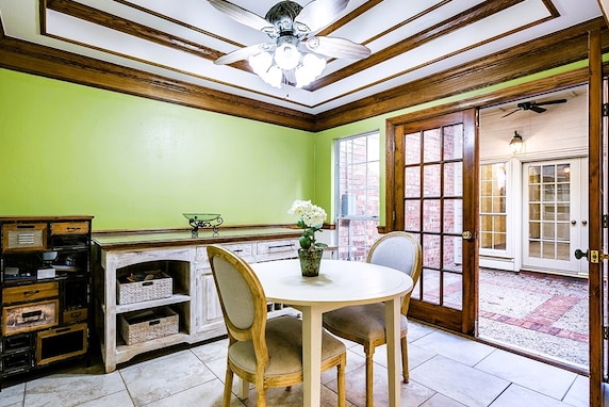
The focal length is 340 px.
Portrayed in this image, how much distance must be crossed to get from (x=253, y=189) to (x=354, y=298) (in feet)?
8.49

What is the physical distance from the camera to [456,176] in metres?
3.21

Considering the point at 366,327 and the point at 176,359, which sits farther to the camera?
the point at 176,359

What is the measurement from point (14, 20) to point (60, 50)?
0.41 meters

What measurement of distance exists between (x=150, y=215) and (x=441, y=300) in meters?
2.94

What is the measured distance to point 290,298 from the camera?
1.64 metres

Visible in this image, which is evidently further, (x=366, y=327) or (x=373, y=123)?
(x=373, y=123)

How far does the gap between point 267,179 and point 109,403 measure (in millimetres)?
2704

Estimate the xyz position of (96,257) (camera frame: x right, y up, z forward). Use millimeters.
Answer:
(-1753, -452, 2797)

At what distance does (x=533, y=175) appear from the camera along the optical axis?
5.92 metres

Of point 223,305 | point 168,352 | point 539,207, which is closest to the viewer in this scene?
point 223,305

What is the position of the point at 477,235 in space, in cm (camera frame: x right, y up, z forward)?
(155, -29, 305)

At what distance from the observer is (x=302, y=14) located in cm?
185

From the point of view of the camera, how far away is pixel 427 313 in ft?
11.2

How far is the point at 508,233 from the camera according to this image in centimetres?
607

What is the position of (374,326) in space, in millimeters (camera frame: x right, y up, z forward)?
(425, -752, 2077)

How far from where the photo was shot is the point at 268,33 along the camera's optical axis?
2028 millimetres

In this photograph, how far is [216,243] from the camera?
294cm

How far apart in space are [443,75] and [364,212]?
1.77 metres

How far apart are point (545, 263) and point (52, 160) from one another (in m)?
6.93

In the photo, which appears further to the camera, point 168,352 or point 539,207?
point 539,207

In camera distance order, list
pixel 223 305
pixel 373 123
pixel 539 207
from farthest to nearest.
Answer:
pixel 539 207 > pixel 373 123 > pixel 223 305

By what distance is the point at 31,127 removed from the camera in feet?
8.68
